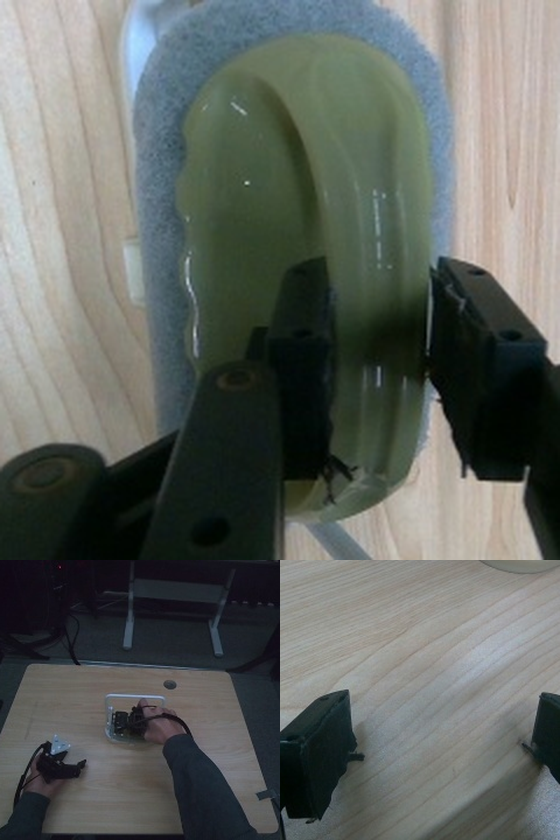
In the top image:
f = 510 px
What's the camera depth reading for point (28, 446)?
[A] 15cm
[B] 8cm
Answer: [A]
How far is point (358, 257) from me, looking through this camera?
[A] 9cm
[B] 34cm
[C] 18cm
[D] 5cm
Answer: [A]
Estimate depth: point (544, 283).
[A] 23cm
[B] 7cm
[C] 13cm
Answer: [A]
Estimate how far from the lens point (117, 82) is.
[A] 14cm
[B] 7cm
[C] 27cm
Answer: [A]
